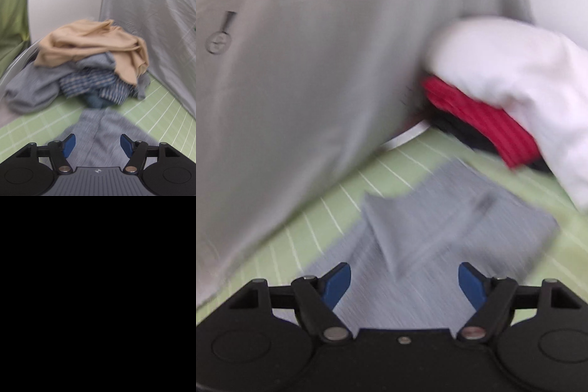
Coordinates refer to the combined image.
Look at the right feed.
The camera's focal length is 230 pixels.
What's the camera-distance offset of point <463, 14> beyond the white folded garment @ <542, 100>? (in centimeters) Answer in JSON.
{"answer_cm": 10}
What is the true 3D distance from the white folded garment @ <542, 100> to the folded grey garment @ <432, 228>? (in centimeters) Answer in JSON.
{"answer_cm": 19}
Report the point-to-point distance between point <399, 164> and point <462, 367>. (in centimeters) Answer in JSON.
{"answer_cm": 35}
